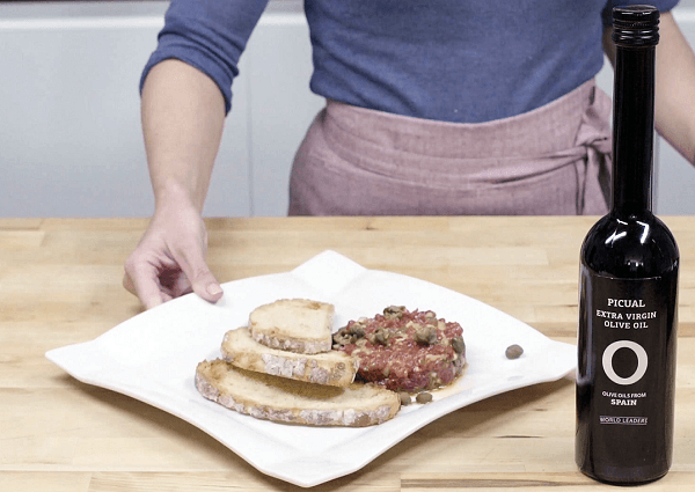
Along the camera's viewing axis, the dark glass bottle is 0.9 m out.
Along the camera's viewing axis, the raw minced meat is 1.1 m out.
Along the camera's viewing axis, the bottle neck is 0.9 m out.
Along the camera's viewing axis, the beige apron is 1.6 m out.
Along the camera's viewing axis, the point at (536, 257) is 1.4 m out.
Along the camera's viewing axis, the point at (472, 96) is 1.6 m out.
